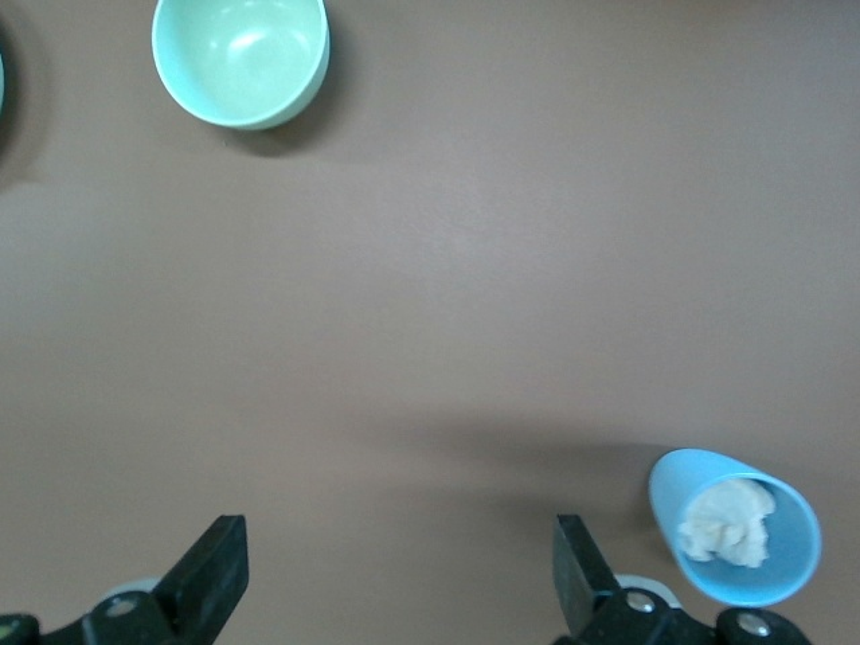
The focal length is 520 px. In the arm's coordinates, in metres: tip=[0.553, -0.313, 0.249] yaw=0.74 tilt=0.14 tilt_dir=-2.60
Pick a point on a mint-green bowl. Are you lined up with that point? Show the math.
Mint-green bowl: at (243, 63)
Where the gripper would land: (466, 386)
Offset right in the picture ≈ -0.177 m
Offset up in the picture ≈ 0.263 m
Picture right, in the arm's axes = (cos(yaw), sin(yaw)) = (cos(0.74), sin(0.74)) = (0.738, 0.674)
Picture up, in the arm's axes = (-sin(yaw), cos(yaw)) = (-0.674, 0.738)
Move = offset right × picture right + offset up × picture up = -0.177 × (0.738, 0.674) + 0.263 × (-0.674, 0.738) = (-0.308, 0.075) m
New position = tip + move = (0.553, -0.313) + (-0.308, 0.075) = (0.245, -0.238) m
Distance to move = √((-0.308)² + 0.075²) = 0.317 m
Lined up (within 0.02 m)? 0.317 ≥ 0.02, so no
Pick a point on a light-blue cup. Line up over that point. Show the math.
Light-blue cup: at (685, 473)
Where the gripper would land: (466, 386)
Offset right in the picture ≈ 0.146 m
Offset up in the picture ≈ -0.046 m
Picture right, in the arm's axes = (cos(yaw), sin(yaw)) = (cos(0.74), sin(0.74)) = (0.738, 0.674)
Picture up, in the arm's axes = (-sin(yaw), cos(yaw)) = (-0.674, 0.738)
Move = offset right × picture right + offset up × picture up = 0.146 × (0.738, 0.674) + (-0.046) × (-0.674, 0.738) = (0.139, 0.064) m
New position = tip + move = (0.553, -0.313) + (0.139, 0.064) = (0.692, -0.249) m
Distance to move = √(0.139² + 0.064²) = 0.153 m
Lined up already (within 0.02 m)? 0.153 ≥ 0.02, so no
